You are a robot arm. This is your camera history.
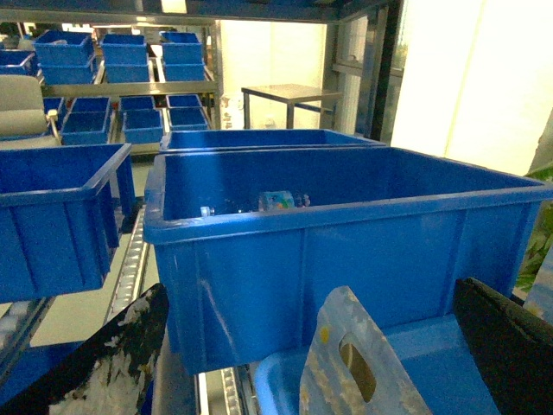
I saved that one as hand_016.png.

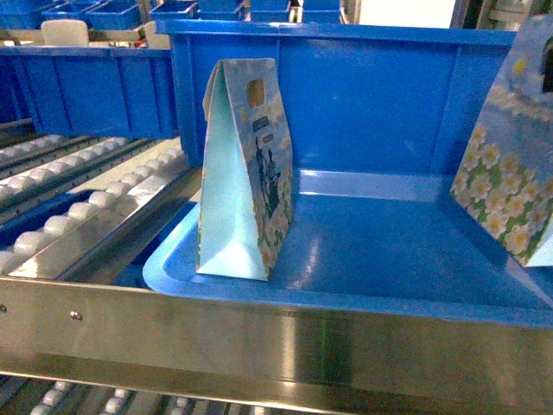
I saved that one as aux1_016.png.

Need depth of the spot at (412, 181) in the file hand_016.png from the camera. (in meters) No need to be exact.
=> 0.65 m.
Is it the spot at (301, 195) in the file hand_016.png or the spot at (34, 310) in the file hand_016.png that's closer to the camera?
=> The spot at (34, 310) in the file hand_016.png is in front.
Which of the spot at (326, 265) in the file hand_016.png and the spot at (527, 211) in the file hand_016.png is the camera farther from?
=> Looks like the spot at (527, 211) in the file hand_016.png.
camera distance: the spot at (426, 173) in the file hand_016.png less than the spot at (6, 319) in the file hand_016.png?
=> Nope.
